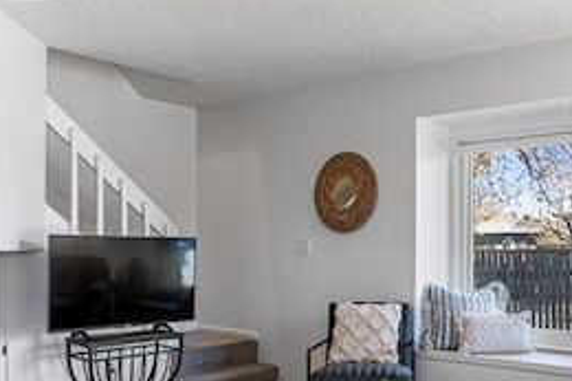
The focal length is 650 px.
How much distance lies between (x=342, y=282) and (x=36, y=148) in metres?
2.28

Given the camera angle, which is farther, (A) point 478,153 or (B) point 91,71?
(B) point 91,71

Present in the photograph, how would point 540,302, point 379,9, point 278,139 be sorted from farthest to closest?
point 278,139, point 540,302, point 379,9

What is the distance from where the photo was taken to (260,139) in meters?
5.69

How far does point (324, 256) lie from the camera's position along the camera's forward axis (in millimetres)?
5145

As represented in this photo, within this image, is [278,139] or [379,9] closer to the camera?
[379,9]

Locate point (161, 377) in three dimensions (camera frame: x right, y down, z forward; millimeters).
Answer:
(-875, 1362, 4726)

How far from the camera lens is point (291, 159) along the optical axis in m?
5.43

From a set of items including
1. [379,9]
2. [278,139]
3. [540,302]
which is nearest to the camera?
[379,9]

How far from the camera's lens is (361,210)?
16.0 feet

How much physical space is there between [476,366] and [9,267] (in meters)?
3.01

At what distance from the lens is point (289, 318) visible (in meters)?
5.35

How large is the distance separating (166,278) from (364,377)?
1550 mm

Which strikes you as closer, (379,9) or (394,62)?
(379,9)

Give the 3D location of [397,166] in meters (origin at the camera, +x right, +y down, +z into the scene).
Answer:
(0.83, -0.17, 4.72)

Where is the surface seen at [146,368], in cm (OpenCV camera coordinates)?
(-97, 129, 470)

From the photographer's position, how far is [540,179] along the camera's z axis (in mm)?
4474

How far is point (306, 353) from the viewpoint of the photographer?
506cm

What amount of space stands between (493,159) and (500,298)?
1.04m

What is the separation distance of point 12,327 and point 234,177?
230 centimetres

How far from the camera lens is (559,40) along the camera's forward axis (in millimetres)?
3935

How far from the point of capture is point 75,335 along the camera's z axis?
4245mm

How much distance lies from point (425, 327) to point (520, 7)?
2218 millimetres
